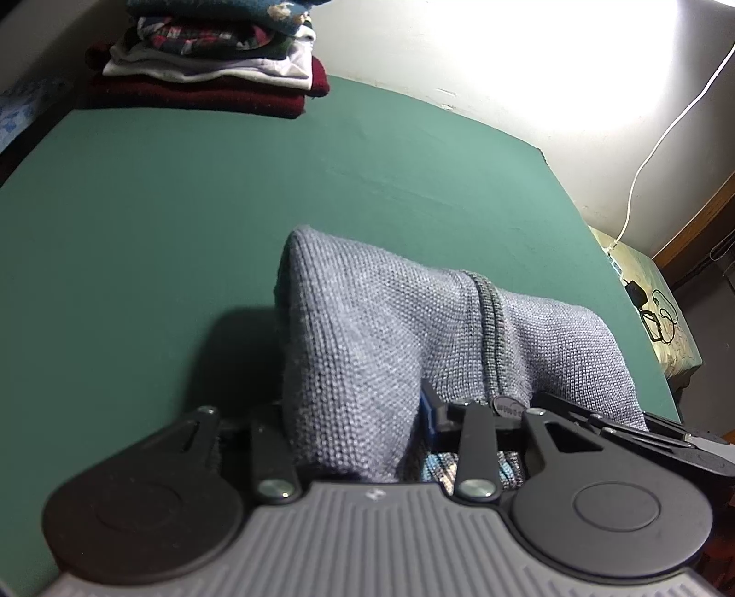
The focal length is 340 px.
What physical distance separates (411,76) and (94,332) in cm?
59.4

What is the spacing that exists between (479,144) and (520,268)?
284 mm

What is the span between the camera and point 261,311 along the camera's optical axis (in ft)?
0.66

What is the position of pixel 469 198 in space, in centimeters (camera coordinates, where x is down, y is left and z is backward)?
(-11.5, -11.6, -37.3)

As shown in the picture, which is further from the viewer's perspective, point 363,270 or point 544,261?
point 544,261

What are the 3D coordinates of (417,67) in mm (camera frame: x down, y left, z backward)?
(-403, -84, -498)

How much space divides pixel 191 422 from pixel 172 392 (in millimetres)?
90

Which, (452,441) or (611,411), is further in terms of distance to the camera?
(611,411)

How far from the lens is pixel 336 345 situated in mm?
98

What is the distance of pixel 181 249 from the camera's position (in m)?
0.20

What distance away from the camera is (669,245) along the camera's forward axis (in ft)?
3.25

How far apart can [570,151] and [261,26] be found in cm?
72.2

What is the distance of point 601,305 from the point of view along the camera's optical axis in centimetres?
36.0

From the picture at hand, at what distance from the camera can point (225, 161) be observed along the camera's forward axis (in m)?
0.27

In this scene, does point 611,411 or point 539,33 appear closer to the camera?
point 611,411

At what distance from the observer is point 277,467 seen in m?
0.07

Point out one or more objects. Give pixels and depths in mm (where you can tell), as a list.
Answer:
- green table [161, 206]: 217 mm
- grey knitted sweater [368, 330]: 111 mm
- round button [508, 406]

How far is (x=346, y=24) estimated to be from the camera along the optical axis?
419 mm
